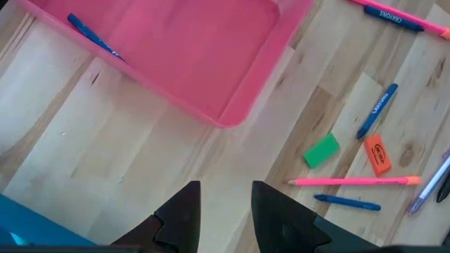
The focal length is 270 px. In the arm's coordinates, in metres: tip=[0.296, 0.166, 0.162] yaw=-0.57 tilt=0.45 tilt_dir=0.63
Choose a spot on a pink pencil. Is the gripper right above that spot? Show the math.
Pink pencil: at (447, 33)
Where the gripper would land: (188, 177)
Gap right in the picture: about 0.341 m
Gap up in the picture: about 0.184 m
Picture right, in the arm's axes = (cos(yaw), sin(yaw)) = (cos(-0.57), sin(-0.57)) = (0.842, -0.540)
Picture up, in the arm's axes = (-sin(yaw), cos(yaw)) = (0.540, 0.842)
Move = gap right * picture right + gap up * picture up = 0.341 * (0.842, -0.540) + 0.184 * (0.540, 0.842) = (0.386, -0.029) m
New position = tip + move = (0.296, 0.166) + (0.386, -0.029) = (0.682, 0.137) m
Length of the move = sqrt(0.386^2 + (-0.029)^2) = 0.387 m
Lined up (within 0.02 m)? 0.387 >= 0.02, so no
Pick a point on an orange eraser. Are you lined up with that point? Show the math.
Orange eraser: at (376, 149)
Where the gripper would land: (188, 177)
Gap right in the picture: about 0.227 m
Gap up in the picture: about 0.030 m
Picture right, in the arm's axes = (cos(yaw), sin(yaw)) = (cos(-0.57), sin(-0.57)) = (0.842, -0.540)
Picture up, in the arm's axes = (-sin(yaw), cos(yaw)) = (0.540, 0.842)
Move = gap right * picture right + gap up * picture up = 0.227 * (0.842, -0.540) + 0.030 * (0.540, 0.842) = (0.207, -0.097) m
New position = tip + move = (0.296, 0.166) + (0.207, -0.097) = (0.503, 0.069) m
Length of the move = sqrt(0.207^2 + (-0.097)^2) = 0.229 m
Lined up (within 0.02 m)? 0.229 >= 0.02, so no
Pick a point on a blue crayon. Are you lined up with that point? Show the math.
Blue crayon: at (381, 104)
Where the gripper would land: (188, 177)
Gap right in the picture: about 0.237 m
Gap up in the picture: about 0.086 m
Picture right, in the arm's axes = (cos(yaw), sin(yaw)) = (cos(-0.57), sin(-0.57)) = (0.842, -0.540)
Picture up, in the arm's axes = (-sin(yaw), cos(yaw)) = (0.540, 0.842)
Move = gap right * picture right + gap up * picture up = 0.237 * (0.842, -0.540) + 0.086 * (0.540, 0.842) = (0.246, -0.056) m
New position = tip + move = (0.296, 0.166) + (0.246, -0.056) = (0.542, 0.110) m
Length of the move = sqrt(0.246^2 + (-0.056)^2) = 0.252 m
Lined up (within 0.02 m)? 0.252 >= 0.02, so no
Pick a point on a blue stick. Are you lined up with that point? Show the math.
Blue stick: at (327, 198)
Where the gripper would land: (188, 177)
Gap right in the picture: about 0.161 m
Gap up in the picture: about -0.027 m
Picture right, in the arm's axes = (cos(yaw), sin(yaw)) = (cos(-0.57), sin(-0.57)) = (0.842, -0.540)
Picture up, in the arm's axes = (-sin(yaw), cos(yaw)) = (0.540, 0.842)
Move = gap right * picture right + gap up * picture up = 0.161 * (0.842, -0.540) + (-0.027) * (0.540, 0.842) = (0.121, -0.110) m
New position = tip + move = (0.296, 0.166) + (0.121, -0.110) = (0.417, 0.056) m
Length of the move = sqrt(0.121^2 + (-0.110)^2) = 0.164 m
Lined up (within 0.02 m)? 0.164 >= 0.02, so no
